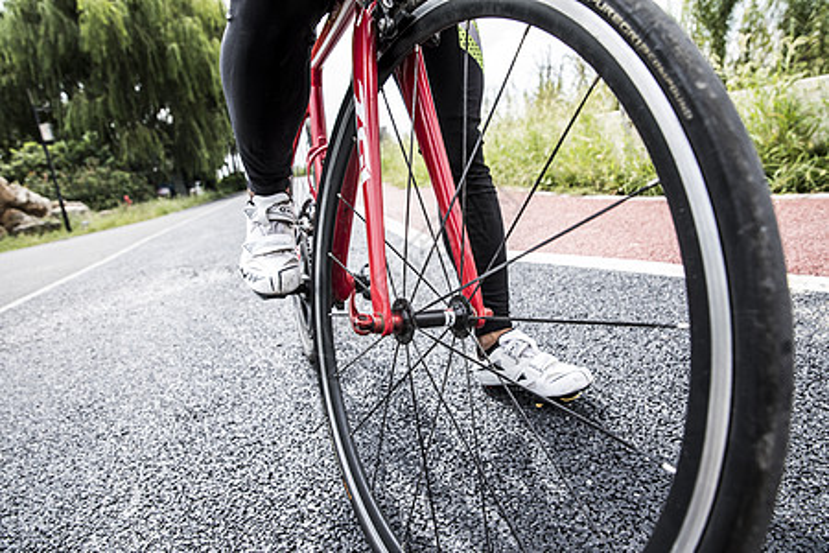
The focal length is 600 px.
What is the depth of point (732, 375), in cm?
32.7
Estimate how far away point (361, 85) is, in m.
0.566
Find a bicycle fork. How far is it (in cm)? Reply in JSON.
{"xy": [374, 201], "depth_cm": 57.7}
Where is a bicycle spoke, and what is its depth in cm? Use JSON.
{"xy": [476, 148], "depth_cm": 59.6}
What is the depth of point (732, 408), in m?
0.326
